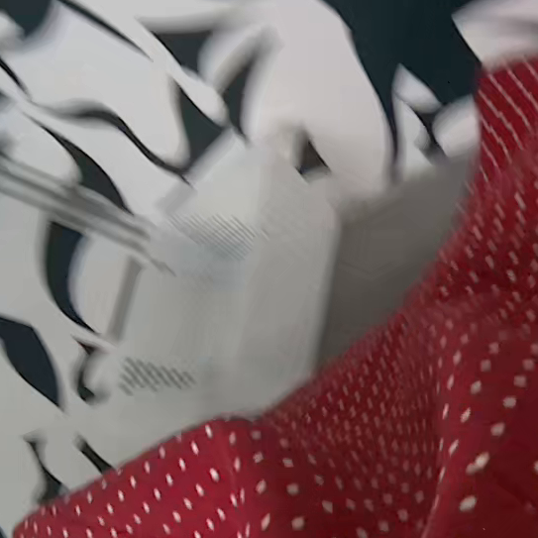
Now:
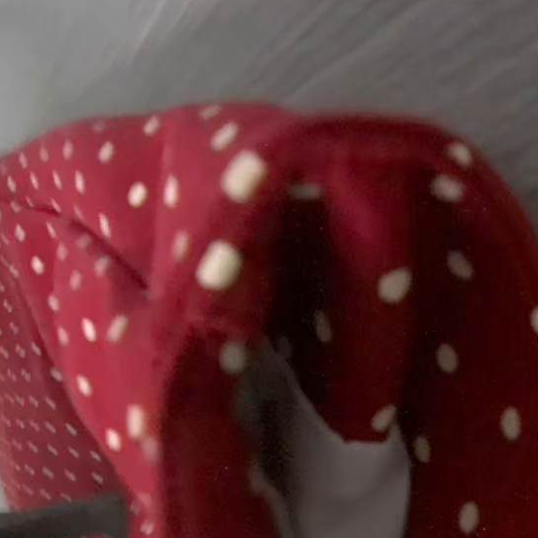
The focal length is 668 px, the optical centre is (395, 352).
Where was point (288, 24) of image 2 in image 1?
out of view
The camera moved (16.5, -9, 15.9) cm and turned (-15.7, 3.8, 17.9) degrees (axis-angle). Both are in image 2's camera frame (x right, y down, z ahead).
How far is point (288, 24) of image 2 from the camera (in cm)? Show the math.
Match in image 1: out of view, so can't triangulate
Depth by eye ≈ 12.6 cm
